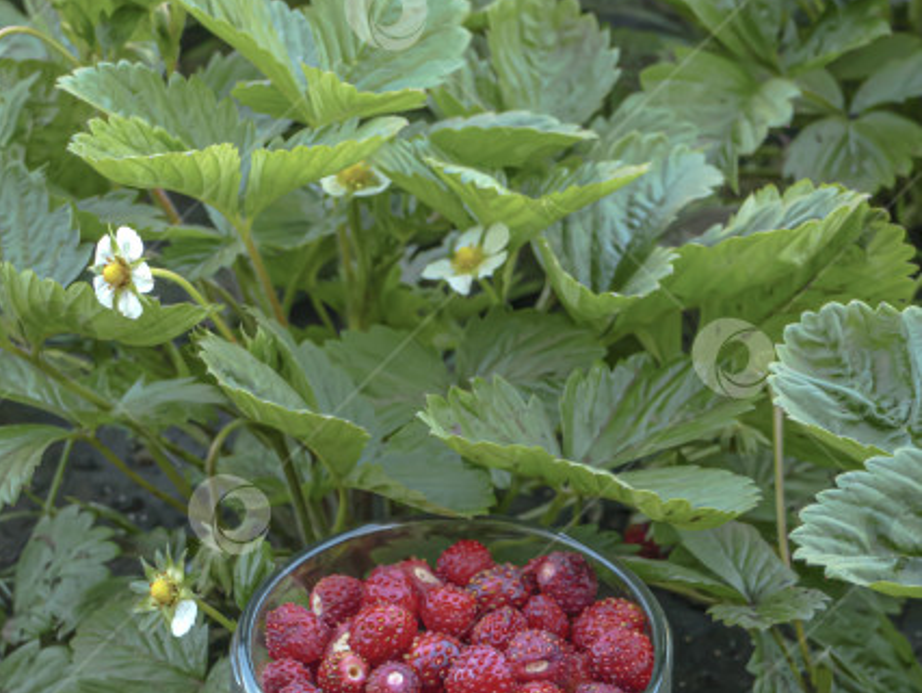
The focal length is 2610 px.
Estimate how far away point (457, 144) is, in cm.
53.6
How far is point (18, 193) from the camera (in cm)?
53.0
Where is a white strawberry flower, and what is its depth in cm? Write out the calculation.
Location: (122, 271)
Edges: (117, 230), (126, 317)
Apparent span = sqrt((126 - 117)^2 + (317 - 230)^2) = 87 px
Actual span ≈ 1.6 cm
Depth = focal length * actual span / apparent span = 2610 * 1.6 / 87 = 48.0 cm
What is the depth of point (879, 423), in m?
0.48
